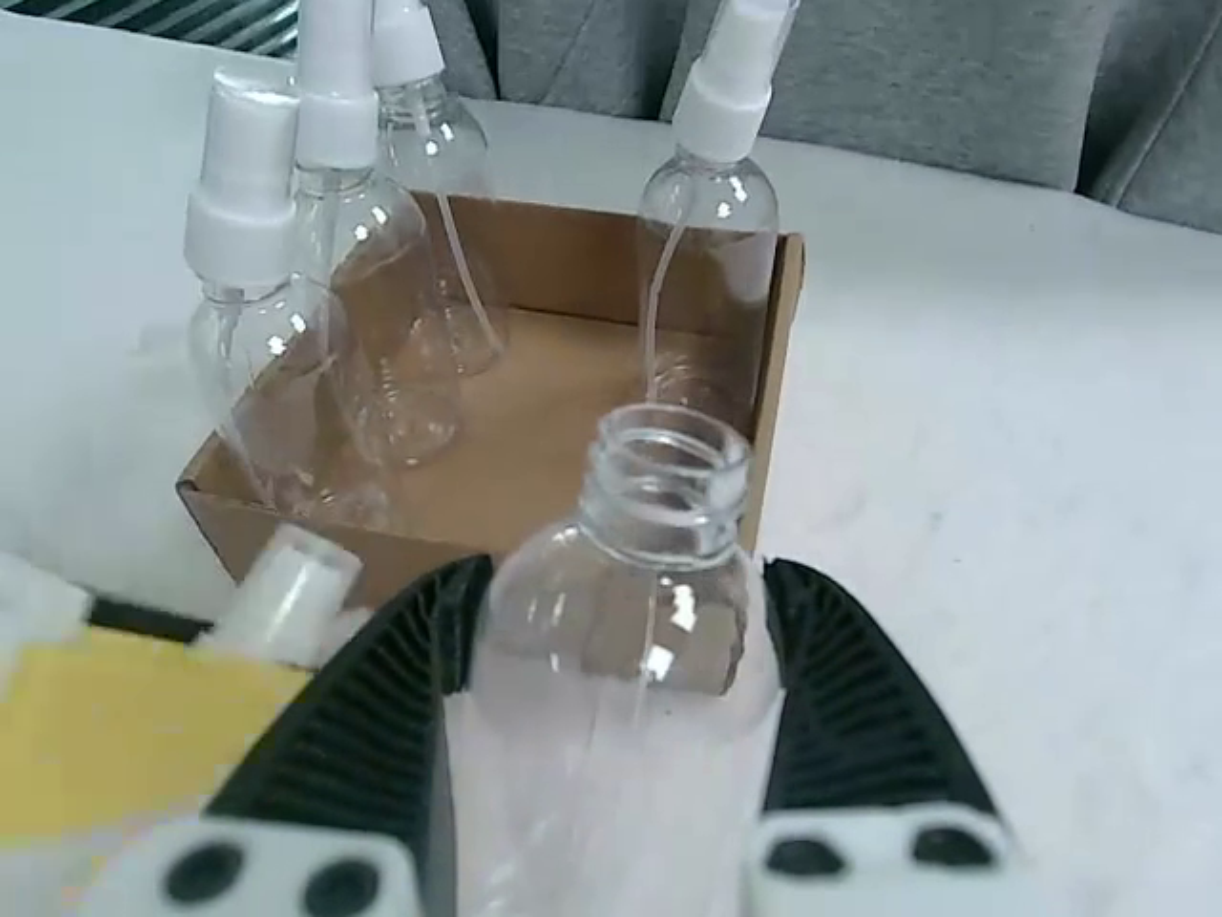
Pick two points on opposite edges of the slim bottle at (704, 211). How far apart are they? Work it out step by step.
Actual span ~ 4.0 cm
Edges: (641, 206), (778, 217)
Span in pixels = sqrt((778 - 641)**2 + (217 - 206)**2) = 137 px
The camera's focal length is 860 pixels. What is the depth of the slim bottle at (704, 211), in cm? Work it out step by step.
Distance = focal length * actual span / span in pixels = 860 * 4.0 / 137 = 25.1 cm
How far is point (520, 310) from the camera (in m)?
0.354
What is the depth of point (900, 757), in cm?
8.8
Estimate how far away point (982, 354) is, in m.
0.334
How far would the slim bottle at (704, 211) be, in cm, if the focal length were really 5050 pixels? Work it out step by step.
Distance = focal length * actual span / span in pixels = 5050 * 4.0 / 137 = 147.4 cm
